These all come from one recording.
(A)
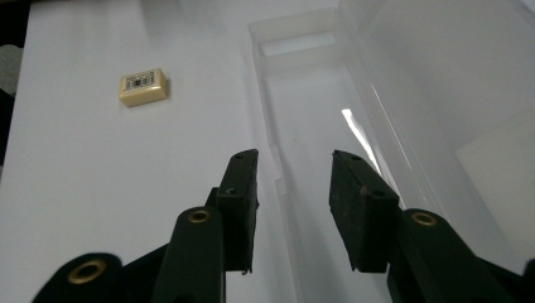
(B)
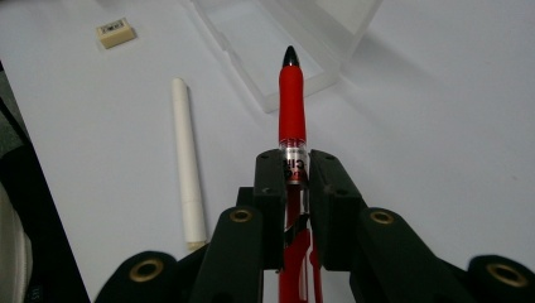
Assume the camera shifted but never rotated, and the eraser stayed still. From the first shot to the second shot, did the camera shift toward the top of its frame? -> No.
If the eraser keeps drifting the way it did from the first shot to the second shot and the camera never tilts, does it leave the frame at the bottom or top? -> Top.
